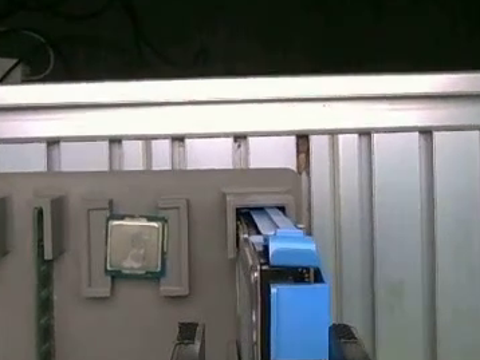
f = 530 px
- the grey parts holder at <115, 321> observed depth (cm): 32.7
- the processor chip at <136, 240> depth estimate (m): 0.317
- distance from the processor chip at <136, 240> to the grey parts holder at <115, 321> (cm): 5.6
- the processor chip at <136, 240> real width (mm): 35
